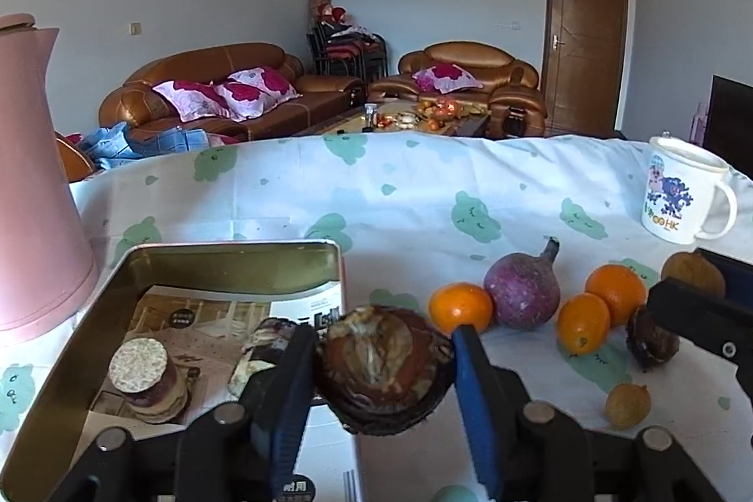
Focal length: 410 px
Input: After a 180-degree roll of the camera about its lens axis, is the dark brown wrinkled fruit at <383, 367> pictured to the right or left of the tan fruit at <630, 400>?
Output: right
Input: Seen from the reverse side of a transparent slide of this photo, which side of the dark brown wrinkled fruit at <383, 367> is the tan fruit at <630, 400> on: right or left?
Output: left
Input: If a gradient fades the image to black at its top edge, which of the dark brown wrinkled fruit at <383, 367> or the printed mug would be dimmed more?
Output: the printed mug
